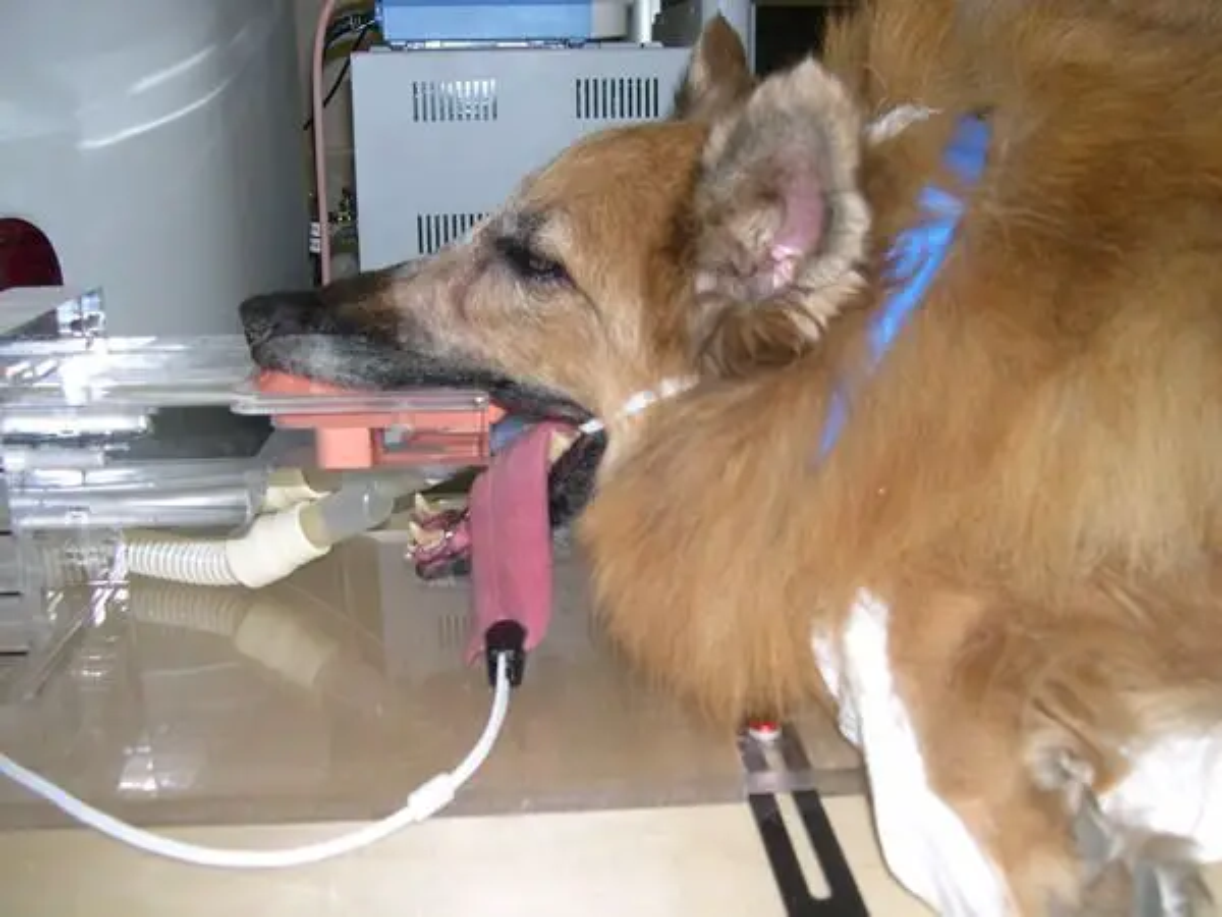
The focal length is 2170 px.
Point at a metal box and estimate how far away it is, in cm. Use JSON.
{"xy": [483, 131], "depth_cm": 188.5}
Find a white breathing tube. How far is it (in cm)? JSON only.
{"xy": [265, 536], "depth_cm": 160.7}
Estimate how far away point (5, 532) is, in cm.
156.1
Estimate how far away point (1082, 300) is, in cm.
126.9
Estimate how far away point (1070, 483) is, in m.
1.276
